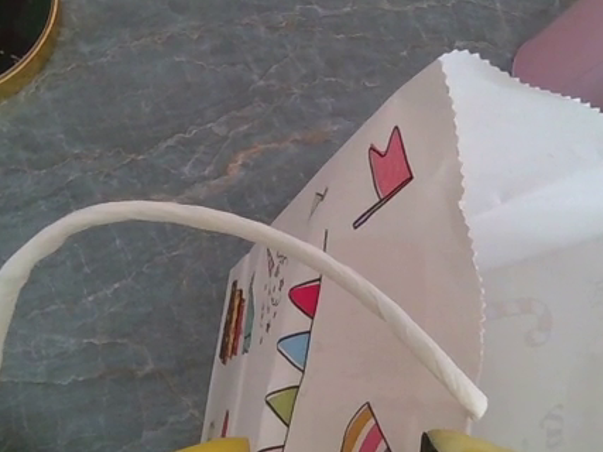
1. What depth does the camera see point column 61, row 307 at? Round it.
Around 33 centimetres
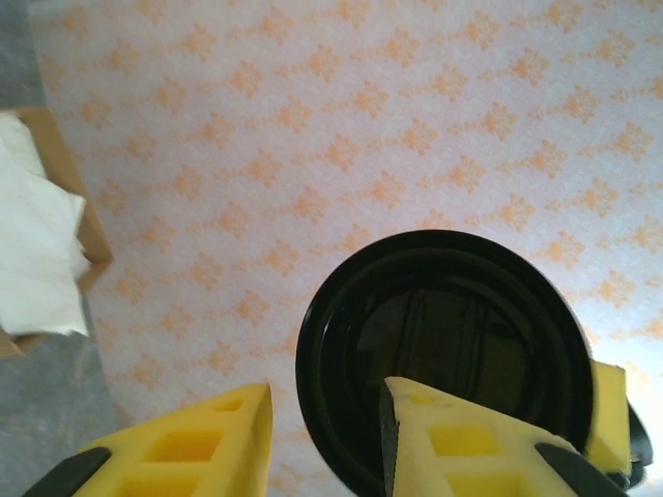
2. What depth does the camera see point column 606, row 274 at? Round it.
Around 61 centimetres
